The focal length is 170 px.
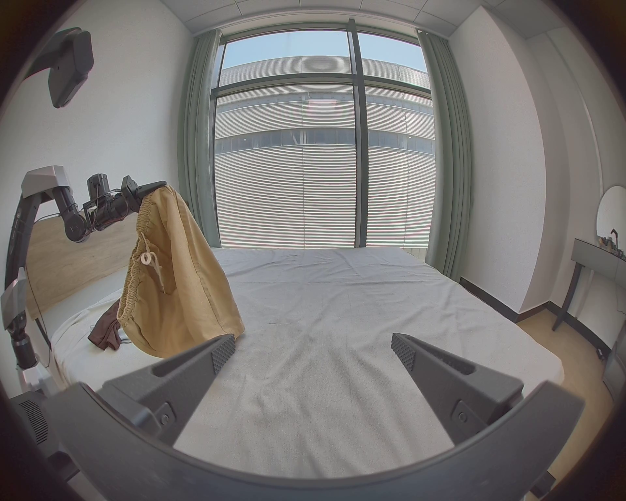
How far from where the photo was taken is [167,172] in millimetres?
1131

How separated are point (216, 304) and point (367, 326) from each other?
44.6cm

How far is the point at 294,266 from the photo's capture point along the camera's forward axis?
1042mm

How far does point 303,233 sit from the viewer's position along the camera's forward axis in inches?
62.80

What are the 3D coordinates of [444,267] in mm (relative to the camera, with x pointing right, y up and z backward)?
(1302, -170, -1399)

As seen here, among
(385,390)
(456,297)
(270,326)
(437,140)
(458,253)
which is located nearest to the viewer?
(385,390)

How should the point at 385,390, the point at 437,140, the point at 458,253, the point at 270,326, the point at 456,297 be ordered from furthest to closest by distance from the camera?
the point at 458,253, the point at 437,140, the point at 456,297, the point at 270,326, the point at 385,390

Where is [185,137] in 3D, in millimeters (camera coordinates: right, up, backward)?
(-1213, 1067, -1162)

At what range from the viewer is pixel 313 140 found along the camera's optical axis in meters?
1.39

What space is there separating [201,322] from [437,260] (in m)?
1.80

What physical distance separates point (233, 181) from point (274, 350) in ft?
5.10

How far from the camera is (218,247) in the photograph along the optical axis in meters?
1.52

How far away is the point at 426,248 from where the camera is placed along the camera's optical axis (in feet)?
4.91

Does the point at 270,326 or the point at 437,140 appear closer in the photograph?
the point at 270,326

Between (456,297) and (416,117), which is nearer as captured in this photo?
(456,297)

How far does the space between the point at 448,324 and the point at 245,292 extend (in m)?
0.83

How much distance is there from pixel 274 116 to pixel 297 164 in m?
0.55

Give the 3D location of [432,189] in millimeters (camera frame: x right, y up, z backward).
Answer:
(1144, 584, -1353)

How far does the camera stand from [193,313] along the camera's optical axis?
11.63 inches

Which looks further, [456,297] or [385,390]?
[456,297]

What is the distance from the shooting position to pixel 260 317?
0.56 meters

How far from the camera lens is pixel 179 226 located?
1.043 ft

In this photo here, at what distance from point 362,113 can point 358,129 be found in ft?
0.51
